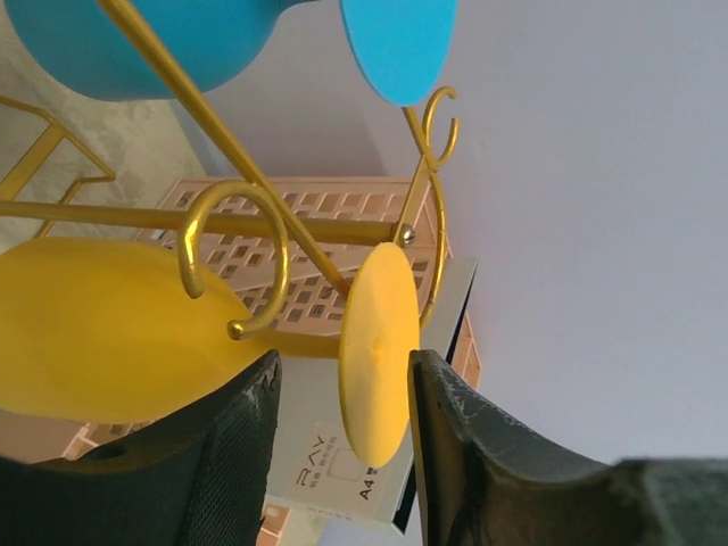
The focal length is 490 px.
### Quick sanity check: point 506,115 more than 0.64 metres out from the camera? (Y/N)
N

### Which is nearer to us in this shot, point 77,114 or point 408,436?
point 408,436

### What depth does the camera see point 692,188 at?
0.365 metres

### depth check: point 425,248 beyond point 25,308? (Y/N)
Y

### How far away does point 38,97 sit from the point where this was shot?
0.383 metres

